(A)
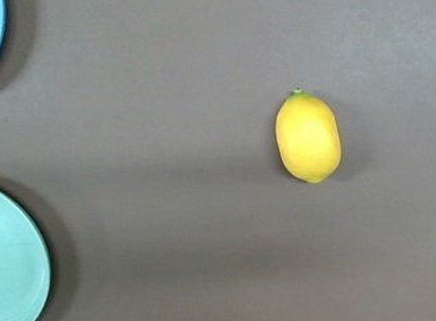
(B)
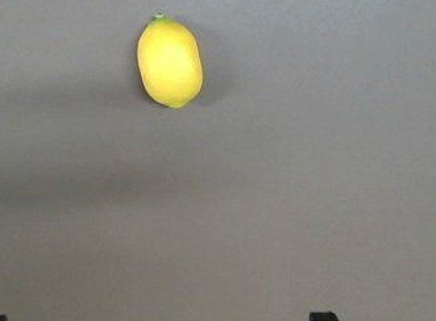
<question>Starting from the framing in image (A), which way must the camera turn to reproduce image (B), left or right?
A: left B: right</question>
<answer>B</answer>
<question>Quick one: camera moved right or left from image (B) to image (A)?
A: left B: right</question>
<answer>A</answer>
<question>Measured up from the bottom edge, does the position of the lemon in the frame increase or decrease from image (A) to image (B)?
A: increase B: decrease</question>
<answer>A</answer>
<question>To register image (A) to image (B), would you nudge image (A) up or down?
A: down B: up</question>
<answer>B</answer>
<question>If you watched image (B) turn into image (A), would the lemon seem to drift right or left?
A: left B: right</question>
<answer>B</answer>
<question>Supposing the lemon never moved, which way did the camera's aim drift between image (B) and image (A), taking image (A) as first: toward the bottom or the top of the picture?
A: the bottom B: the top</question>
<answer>A</answer>
